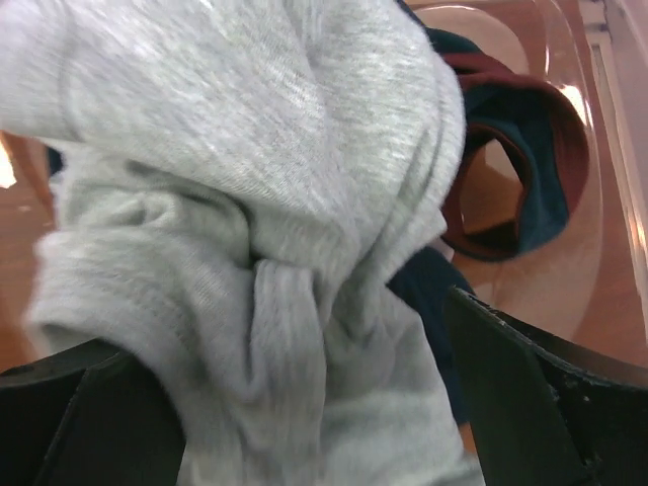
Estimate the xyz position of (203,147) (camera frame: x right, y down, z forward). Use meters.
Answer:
(-0.032, -0.025, 0.098)

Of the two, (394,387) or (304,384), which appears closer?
(304,384)

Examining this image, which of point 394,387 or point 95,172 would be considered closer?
point 95,172

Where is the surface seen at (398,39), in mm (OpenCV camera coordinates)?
(21, -65, 123)

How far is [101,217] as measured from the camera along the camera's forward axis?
10.8 cm

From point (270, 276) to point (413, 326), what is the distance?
80 millimetres

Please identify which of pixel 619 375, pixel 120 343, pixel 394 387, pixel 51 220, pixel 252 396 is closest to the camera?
pixel 619 375

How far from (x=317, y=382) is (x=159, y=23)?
4.13 inches

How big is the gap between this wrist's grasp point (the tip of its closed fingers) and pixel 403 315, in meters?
0.037

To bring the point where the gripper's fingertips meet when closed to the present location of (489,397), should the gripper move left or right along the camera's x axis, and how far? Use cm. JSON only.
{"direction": "right", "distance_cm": 4.4}

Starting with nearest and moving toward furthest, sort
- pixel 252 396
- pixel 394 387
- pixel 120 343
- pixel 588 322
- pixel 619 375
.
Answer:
pixel 619 375 < pixel 120 343 < pixel 252 396 < pixel 394 387 < pixel 588 322

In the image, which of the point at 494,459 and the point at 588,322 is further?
the point at 588,322

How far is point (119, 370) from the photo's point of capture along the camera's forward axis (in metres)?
0.084

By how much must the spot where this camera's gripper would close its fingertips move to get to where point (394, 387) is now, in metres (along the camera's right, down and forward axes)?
(0.028, 0.041, 0.019)

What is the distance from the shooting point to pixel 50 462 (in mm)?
66

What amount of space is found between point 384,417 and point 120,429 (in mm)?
111

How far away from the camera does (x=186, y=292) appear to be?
10.2 cm

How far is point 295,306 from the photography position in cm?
11.4

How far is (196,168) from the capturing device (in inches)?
3.92

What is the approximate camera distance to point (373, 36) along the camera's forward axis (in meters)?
0.122

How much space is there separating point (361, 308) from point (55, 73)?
0.111 m

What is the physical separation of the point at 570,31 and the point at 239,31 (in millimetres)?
308

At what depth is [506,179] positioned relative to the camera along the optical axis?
293 mm

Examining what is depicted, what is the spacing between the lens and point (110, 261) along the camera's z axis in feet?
0.319

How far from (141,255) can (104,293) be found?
0.012 m

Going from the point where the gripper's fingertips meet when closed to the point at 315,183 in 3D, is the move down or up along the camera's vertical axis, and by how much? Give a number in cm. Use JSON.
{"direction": "up", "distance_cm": 3.6}

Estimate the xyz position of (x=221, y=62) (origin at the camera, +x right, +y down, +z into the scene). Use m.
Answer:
(-0.027, -0.046, 0.098)
